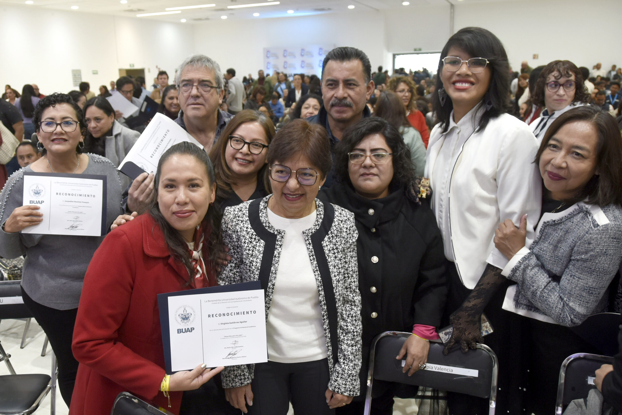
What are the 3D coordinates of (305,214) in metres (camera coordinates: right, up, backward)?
(-0.02, -0.03, -1.75)

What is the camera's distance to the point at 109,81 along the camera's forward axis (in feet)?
58.9

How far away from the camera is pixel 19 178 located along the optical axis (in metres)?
2.03

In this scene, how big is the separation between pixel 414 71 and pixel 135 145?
17177 mm

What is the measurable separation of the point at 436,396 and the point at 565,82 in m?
2.89

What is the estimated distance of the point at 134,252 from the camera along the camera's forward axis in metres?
1.49

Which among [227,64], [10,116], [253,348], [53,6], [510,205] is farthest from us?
[227,64]

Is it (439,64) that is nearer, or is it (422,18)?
(439,64)

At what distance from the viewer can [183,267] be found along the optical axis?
61.8 inches

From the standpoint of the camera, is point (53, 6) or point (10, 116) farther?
point (53, 6)

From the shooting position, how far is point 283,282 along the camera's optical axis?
1.68 metres

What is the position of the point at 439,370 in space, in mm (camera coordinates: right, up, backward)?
(555, -704, -1933)

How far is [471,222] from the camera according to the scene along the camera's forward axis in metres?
1.93

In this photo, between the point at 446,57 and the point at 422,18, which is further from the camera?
the point at 422,18

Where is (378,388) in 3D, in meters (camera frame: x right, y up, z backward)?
(0.32, -0.85, -2.10)

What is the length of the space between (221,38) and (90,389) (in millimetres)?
22310

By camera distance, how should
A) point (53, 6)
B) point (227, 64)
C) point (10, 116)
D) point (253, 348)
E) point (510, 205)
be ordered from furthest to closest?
point (227, 64) > point (53, 6) > point (10, 116) > point (510, 205) > point (253, 348)

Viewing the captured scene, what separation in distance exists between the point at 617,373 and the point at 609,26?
1790cm

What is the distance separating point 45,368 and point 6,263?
2.80ft

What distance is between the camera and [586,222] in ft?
5.52

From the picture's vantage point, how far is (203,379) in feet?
4.90

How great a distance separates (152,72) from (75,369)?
20.1 meters

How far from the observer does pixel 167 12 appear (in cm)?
1738
